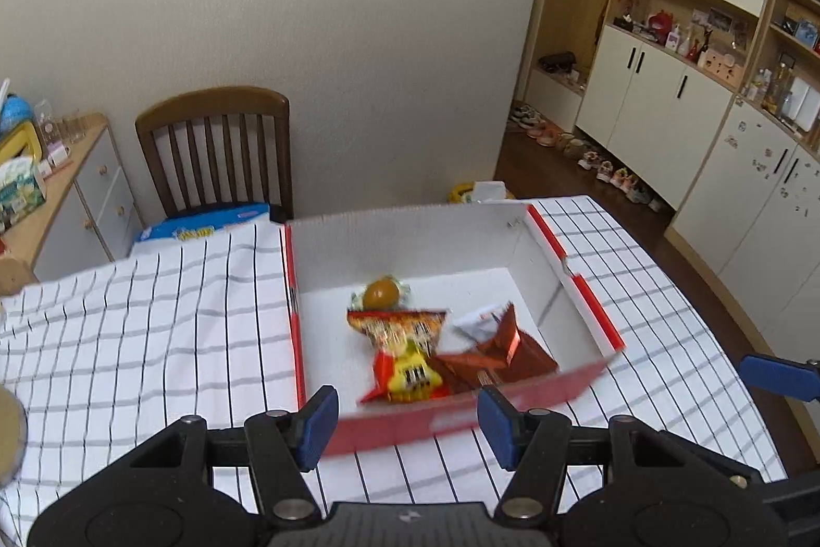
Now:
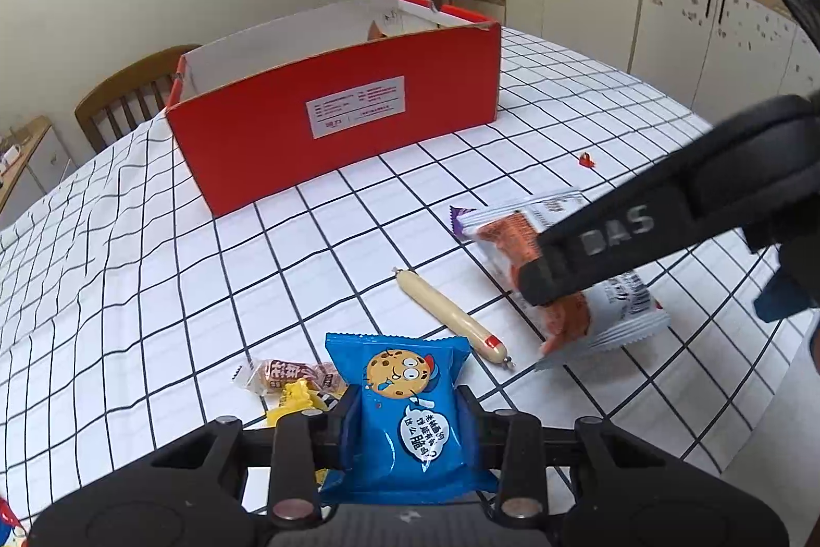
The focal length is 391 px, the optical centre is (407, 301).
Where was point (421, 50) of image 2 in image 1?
[549, 382]
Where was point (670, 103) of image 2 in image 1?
[721, 364]
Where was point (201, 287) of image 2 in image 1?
hidden
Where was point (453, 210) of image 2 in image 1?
hidden
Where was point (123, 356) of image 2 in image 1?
out of view
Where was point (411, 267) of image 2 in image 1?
out of view
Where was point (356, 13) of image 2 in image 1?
[481, 217]
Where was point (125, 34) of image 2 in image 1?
[206, 53]
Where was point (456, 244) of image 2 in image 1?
out of view
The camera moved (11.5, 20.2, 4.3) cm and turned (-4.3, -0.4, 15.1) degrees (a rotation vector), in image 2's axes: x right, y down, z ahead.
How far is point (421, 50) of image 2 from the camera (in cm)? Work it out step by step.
Same point in image 1: (549, 382)
Lens distortion: too large to triangulate
Depth ≈ 25.4 cm
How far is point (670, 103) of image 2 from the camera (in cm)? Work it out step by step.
Same point in image 1: (721, 364)
Lens distortion: too large to triangulate
Depth ≈ 38.4 cm
